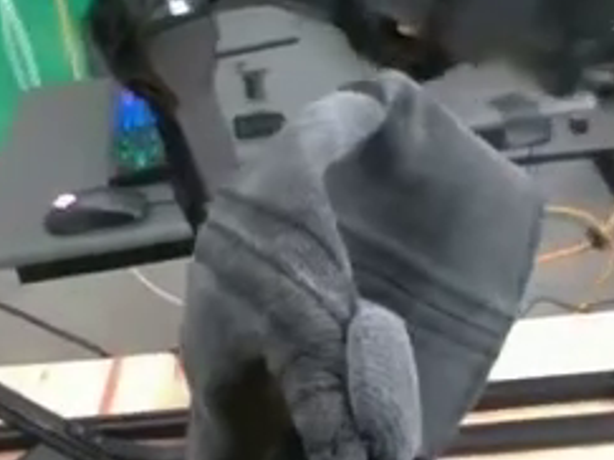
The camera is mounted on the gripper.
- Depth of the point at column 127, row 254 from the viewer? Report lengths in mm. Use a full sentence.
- The point at column 127, row 254 appears at a camera distance of 980 mm.
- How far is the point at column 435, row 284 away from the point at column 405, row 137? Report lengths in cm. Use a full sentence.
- Between the point at column 435, row 284 and the point at column 405, row 137, the distance is 2.3 cm.
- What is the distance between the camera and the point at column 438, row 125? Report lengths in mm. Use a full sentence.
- The camera is separated from the point at column 438, row 125 by 128 mm.
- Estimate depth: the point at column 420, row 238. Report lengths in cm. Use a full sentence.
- In this image, the depth of the point at column 420, row 238 is roughly 12.6 cm.
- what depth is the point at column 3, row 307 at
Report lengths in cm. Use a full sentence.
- The depth of the point at column 3, row 307 is 247.3 cm.
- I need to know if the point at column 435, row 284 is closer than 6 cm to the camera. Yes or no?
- no
